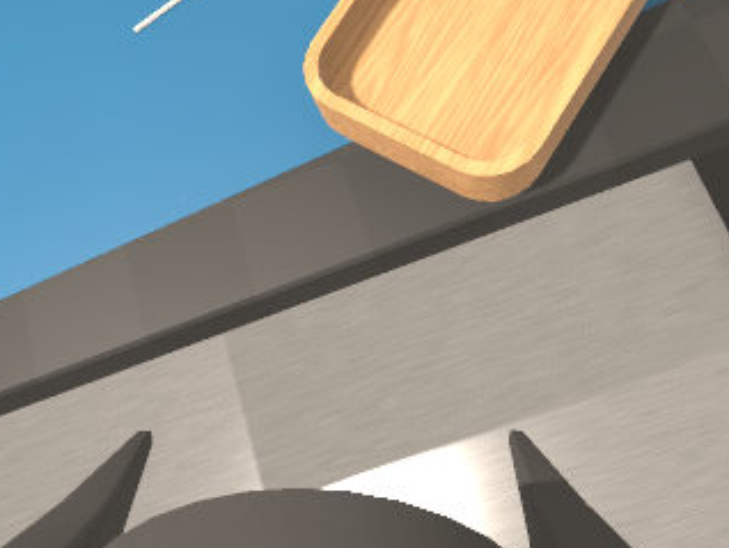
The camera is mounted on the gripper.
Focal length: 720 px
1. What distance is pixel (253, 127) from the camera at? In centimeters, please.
36.5
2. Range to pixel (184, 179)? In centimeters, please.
36.4
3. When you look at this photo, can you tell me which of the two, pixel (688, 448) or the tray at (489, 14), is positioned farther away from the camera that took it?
pixel (688, 448)
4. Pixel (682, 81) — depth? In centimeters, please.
32.5
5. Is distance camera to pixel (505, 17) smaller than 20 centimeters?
nope
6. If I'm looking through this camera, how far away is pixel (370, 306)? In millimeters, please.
1188
